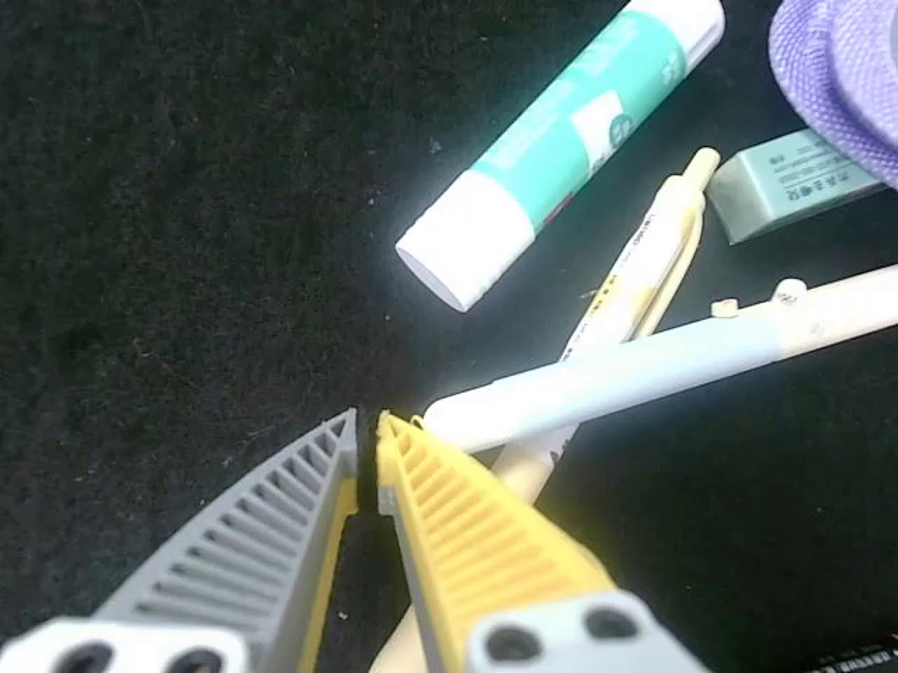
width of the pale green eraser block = 17 mm
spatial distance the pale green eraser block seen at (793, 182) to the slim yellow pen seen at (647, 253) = 32 mm
